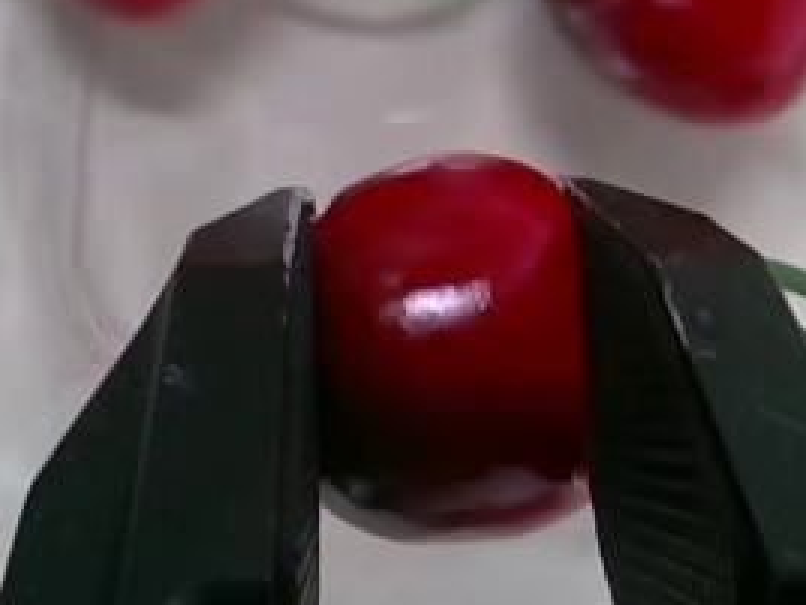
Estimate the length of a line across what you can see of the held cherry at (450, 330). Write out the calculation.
Physical span ≈ 2.9 cm
Edges: (443, 158), (460, 534)
Span in the image = sqrt((460 - 443)^2 + (534 - 158)^2) = 376 px
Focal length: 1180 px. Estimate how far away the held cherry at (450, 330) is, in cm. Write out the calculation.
Depth = focal length * physical span / span in the image = 1180 * 2.9 / 376 = 9.1 cm
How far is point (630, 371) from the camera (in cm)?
7.7
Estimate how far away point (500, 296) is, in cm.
8.7
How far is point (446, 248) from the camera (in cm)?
8.8
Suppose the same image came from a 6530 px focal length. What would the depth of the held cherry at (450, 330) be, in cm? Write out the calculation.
Depth = focal length * physical span / span in the image = 6530 * 2.9 / 376 = 50.4 cm
